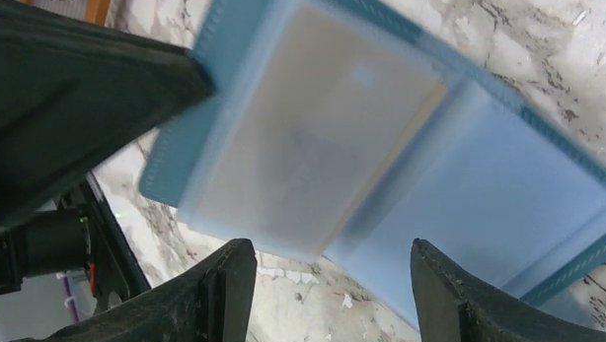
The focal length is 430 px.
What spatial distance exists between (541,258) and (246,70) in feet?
0.38

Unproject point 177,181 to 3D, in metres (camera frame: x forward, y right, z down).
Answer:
(0.157, -0.044, 0.004)

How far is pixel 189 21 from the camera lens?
31.9cm

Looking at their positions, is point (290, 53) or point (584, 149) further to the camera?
point (584, 149)

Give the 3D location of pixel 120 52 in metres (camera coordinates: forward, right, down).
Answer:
(0.127, -0.051, -0.033)

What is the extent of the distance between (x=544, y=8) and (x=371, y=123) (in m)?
0.08

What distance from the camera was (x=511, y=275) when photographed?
14.5cm

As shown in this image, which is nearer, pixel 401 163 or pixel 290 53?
pixel 290 53

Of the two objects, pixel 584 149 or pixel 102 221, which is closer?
pixel 584 149

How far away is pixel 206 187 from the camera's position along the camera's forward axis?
152 millimetres

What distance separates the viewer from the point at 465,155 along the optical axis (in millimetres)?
136

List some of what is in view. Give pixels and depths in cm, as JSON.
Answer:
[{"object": "tan credit card", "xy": [320, 142], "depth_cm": 14.0}]

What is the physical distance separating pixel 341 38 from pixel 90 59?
0.07 m

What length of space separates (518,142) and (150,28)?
12.40 inches

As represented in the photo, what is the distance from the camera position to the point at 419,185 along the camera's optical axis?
5.76 inches

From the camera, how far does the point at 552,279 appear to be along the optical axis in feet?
0.46

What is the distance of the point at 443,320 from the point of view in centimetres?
9.3

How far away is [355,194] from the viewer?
15.1 centimetres
